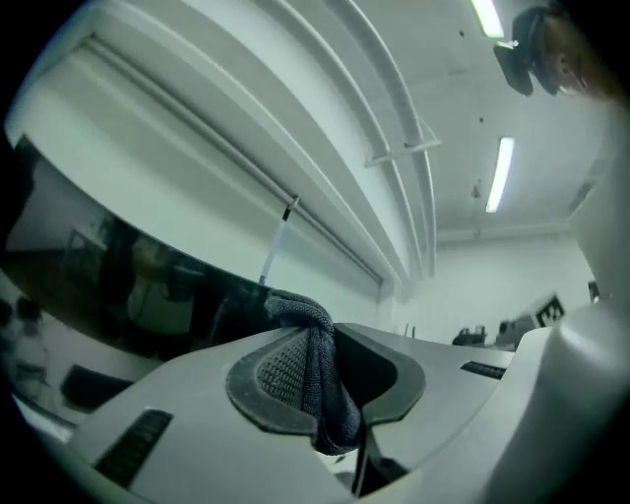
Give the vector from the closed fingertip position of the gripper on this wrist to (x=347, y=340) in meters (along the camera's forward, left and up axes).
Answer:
(-0.026, -0.010, -0.002)

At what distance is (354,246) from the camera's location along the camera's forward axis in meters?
1.321

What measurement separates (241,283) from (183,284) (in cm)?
9.0

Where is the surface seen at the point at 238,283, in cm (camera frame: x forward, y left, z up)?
(22.7, 13.4, -5.3)

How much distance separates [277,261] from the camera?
0.791 meters

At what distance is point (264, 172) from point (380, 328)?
213.5 centimetres

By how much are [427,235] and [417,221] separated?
177.2 cm

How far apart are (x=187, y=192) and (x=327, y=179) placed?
0.784m

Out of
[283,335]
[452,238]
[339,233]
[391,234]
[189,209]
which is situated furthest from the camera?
[452,238]

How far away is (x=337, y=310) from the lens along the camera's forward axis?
1.188m

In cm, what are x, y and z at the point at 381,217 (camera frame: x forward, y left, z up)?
(128.4, -56.5, 31.1)

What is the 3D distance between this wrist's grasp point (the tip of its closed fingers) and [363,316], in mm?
1687

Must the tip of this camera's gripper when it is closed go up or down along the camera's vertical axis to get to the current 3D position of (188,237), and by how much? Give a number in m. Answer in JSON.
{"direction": "up", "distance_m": 0.105}

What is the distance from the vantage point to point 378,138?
2.076 ft

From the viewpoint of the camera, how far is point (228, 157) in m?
0.592

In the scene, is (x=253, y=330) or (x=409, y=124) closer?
(x=253, y=330)

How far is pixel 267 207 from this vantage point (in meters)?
0.768

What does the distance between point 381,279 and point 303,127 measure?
2.010 m

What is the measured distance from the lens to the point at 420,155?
2.097 ft

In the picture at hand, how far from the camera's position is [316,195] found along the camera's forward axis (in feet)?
2.750

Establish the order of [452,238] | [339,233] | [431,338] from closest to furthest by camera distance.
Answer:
[339,233]
[431,338]
[452,238]

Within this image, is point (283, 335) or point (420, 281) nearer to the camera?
point (283, 335)

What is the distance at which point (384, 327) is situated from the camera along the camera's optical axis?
70.01 inches

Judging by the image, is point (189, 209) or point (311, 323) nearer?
point (311, 323)

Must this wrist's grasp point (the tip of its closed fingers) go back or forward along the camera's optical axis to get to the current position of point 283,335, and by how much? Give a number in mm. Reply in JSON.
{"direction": "back", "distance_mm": 26}

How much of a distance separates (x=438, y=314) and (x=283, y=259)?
278.8cm

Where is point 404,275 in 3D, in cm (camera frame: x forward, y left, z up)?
(223.7, -138.6, -39.4)
